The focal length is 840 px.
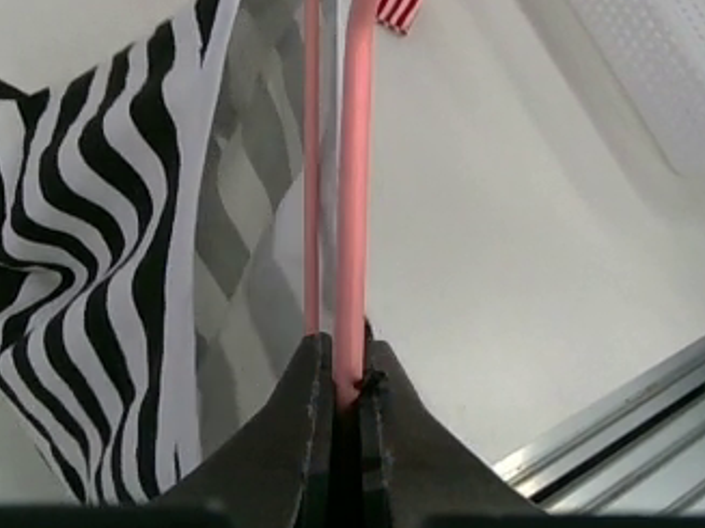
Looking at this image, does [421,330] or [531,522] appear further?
[421,330]

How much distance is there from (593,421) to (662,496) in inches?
2.53

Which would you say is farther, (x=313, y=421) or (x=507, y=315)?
(x=507, y=315)

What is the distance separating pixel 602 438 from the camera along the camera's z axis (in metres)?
0.544

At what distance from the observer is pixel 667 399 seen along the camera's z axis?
0.569m

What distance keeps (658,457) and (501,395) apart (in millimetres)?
117

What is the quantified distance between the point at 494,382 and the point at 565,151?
192 mm

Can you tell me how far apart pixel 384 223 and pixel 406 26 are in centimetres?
15.9

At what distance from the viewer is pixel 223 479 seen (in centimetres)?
8.3

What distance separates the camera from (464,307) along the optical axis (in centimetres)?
54.5

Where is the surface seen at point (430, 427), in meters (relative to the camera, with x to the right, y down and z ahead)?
(0.009, 0.019, 0.099)

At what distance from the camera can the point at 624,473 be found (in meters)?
0.537

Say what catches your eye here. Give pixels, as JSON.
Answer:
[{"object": "hanger", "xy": [354, 147]}]

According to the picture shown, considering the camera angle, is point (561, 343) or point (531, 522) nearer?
point (531, 522)

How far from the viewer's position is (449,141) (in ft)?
1.932

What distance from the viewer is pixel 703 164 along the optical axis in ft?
1.986

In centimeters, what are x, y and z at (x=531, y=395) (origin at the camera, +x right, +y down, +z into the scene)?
(11.4, 8.4, 53.7)

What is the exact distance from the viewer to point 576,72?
2.133ft
